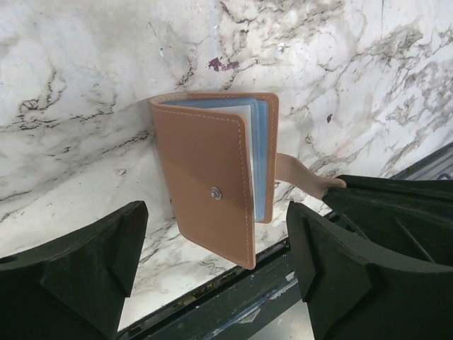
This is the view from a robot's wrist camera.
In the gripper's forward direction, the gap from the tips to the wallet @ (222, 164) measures 2 cm.
